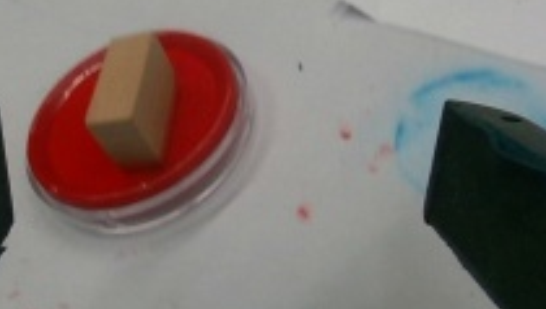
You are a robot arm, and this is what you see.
Based on this photo, what's the distance between the spot at [245, 97] and the spot at [453, 185], in millimeters? Use a full sentence.
Answer: The spot at [245, 97] and the spot at [453, 185] are 94 millimeters apart.
So how far away from us is the spot at [74, 48] in this picture, in millimeters? Use a full sentence.
Answer: The estimated depth of the spot at [74, 48] from the camera is 242 millimeters.
need distance the spot at [222, 35] to the spot at [74, 48]
Use millimeters. Use a full sentence.
Answer: Between the spot at [222, 35] and the spot at [74, 48], the distance is 71 millimeters.
which is deeper the spot at [453, 185] or the spot at [245, 97]
Use a full sentence.
Answer: Seen from the camera, of the spot at [453, 185] and the spot at [245, 97] the further one is the spot at [245, 97].
the camera and the spot at [209, 224] less than 300 millimeters apart? Answer yes or no.
Answer: Yes
what depth is the spot at [492, 61] at
Use millimeters. Use a full sentence.
Answer: Relative to the camera, the spot at [492, 61] sits at a depth of 182 millimeters.
Which is nearer to the camera, would you say: the spot at [263, 125] or the spot at [222, 35]? Use a full sentence.
Answer: Of the spot at [263, 125] and the spot at [222, 35], the one in front from the camera's view is the spot at [263, 125].
